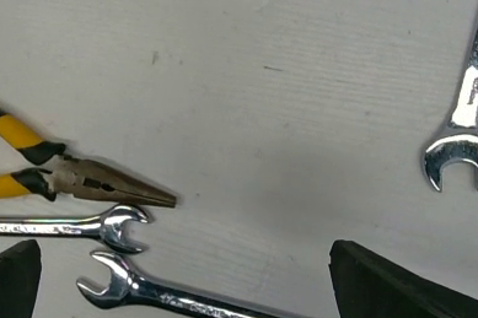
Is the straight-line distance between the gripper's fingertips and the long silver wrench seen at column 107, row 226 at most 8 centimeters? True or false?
False.
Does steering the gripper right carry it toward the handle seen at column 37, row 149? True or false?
False.
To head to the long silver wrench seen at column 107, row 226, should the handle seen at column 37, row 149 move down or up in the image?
Down.
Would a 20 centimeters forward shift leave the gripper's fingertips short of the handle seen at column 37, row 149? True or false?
False.
